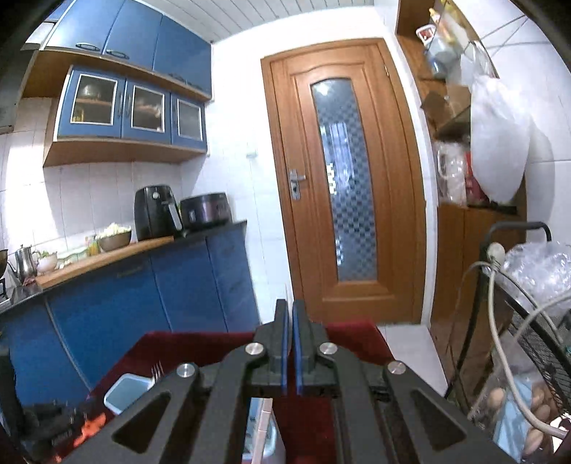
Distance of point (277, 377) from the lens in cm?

approximately 6.1 centimetres

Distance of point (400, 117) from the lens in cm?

approximately 105.0 centimetres

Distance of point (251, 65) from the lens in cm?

approximately 126.5 centimetres

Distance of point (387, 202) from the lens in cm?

approximately 117.5 centimetres

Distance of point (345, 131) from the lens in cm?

approximately 118.7 centimetres

